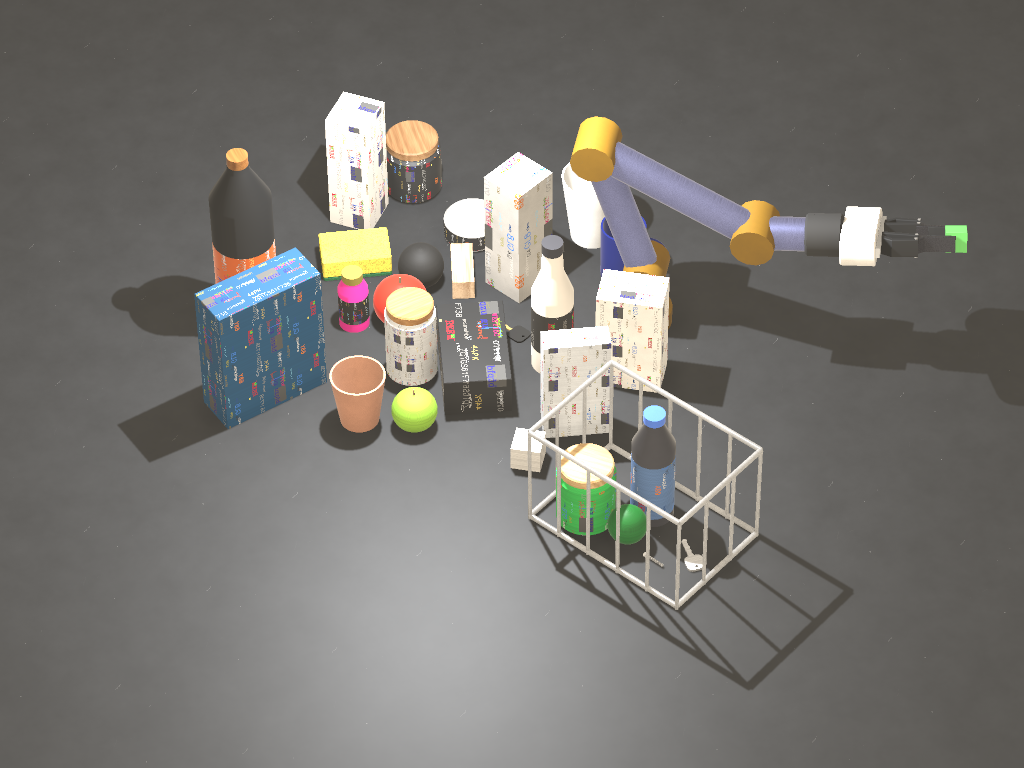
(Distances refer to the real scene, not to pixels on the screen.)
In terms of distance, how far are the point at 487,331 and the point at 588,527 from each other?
392mm

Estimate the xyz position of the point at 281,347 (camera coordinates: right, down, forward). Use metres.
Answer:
(-0.319, -0.051, 5.415)

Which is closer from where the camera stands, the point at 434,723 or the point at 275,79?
the point at 434,723

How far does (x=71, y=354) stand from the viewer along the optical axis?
5.56 m

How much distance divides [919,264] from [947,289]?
0.210 feet

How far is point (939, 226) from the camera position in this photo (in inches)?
212.18

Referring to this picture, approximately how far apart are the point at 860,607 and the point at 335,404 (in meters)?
0.81

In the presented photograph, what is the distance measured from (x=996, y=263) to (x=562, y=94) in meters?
0.73

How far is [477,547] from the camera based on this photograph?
17.372 ft

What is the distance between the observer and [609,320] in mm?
5417

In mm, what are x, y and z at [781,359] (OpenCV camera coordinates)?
(382, -35, 5545)

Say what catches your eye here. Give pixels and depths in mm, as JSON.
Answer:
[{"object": "box", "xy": [261, 337], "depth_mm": 5377}]

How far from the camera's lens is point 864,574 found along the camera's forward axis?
5.25m

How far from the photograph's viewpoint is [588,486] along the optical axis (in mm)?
5188

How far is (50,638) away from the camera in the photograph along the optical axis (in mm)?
5186

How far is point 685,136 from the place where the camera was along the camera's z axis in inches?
231.52

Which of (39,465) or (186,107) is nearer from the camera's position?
(39,465)
